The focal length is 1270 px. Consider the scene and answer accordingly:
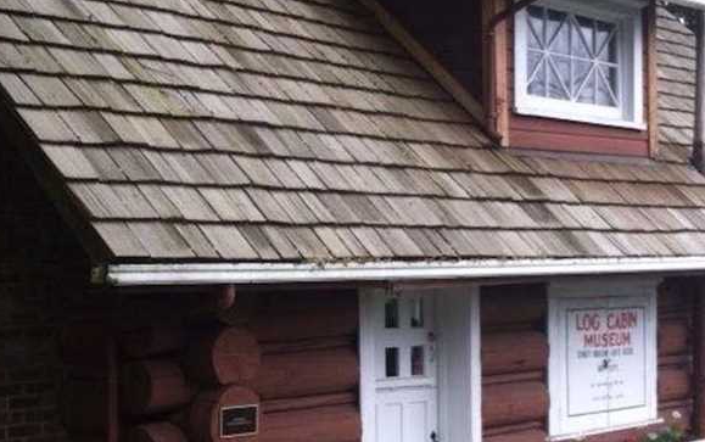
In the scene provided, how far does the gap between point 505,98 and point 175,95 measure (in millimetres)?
3041

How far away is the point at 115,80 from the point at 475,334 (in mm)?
3155

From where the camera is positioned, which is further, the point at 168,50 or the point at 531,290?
the point at 531,290

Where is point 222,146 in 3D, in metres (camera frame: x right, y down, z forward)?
(-0.74, -0.42, 7.16)

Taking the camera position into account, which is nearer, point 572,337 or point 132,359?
point 132,359

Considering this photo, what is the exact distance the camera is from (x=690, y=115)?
1207cm

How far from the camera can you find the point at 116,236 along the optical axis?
581 centimetres

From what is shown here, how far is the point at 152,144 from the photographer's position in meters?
6.74

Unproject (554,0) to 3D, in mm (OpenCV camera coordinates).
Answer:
(1595, -1739, 9940)

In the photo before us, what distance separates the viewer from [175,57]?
775 centimetres

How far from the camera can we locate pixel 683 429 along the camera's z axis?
1081cm

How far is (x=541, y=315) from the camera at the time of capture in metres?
9.46

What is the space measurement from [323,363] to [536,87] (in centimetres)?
328

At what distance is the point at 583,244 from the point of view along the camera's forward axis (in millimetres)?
8741

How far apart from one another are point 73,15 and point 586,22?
183 inches

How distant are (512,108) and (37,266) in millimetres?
3847

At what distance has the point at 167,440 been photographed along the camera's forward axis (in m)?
6.78

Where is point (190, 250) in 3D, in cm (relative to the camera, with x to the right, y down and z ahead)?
(-78, 14, 608)

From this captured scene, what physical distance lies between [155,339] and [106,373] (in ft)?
1.50

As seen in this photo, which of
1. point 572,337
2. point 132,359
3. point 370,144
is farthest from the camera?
point 572,337

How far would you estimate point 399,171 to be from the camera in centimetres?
821

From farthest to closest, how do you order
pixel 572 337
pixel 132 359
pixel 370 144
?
1. pixel 572 337
2. pixel 370 144
3. pixel 132 359

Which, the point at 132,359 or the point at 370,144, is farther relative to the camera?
the point at 370,144
